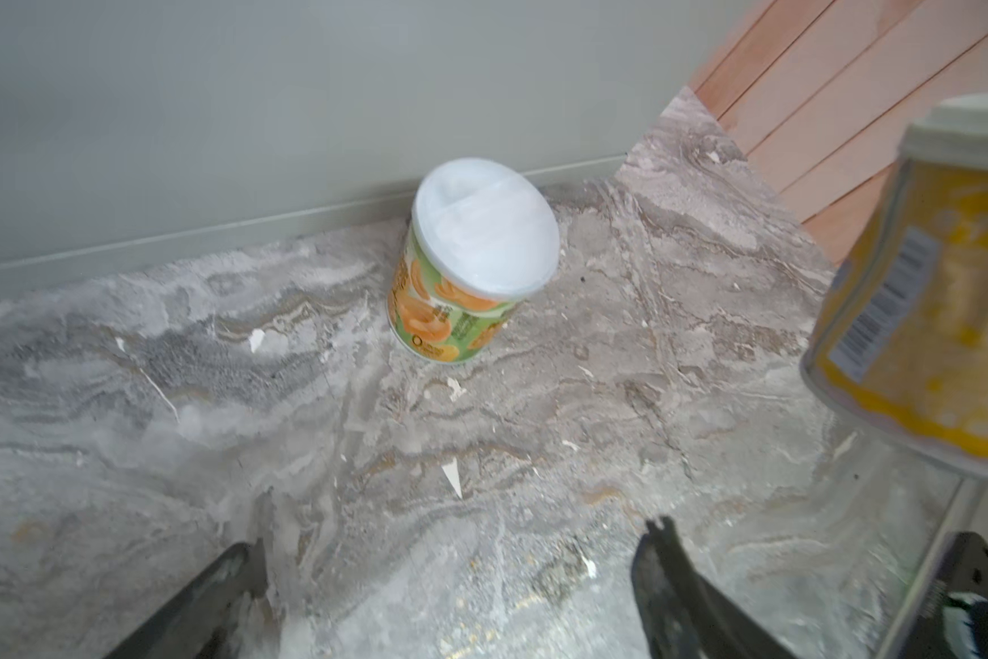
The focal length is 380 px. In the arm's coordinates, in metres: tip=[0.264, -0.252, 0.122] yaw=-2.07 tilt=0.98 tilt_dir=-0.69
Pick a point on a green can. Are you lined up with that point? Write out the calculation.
Green can: at (469, 273)
Going straight down, the gripper lands at: (374, 562)
Gap right in the picture ≈ 0.021 m
Gap up in the picture ≈ 0.105 m
Picture right, in the arm's axes = (cos(yaw), sin(yaw)) = (cos(-2.07), sin(-2.07)) = (-0.479, -0.878)
Picture up, in the arm's axes = (-sin(yaw), cos(yaw)) = (0.878, -0.479)
Move = gap right × picture right + gap up × picture up = 0.021 × (-0.479, -0.878) + 0.105 × (0.878, -0.479) = (0.082, -0.069) m
New position = tip + move = (0.264, -0.252) + (0.082, -0.069) = (0.346, -0.321) m
Length of the move = √(0.082² + (-0.069)²) = 0.107 m
Lined up (within 0.02 m)? 0.107 ≥ 0.02, so no
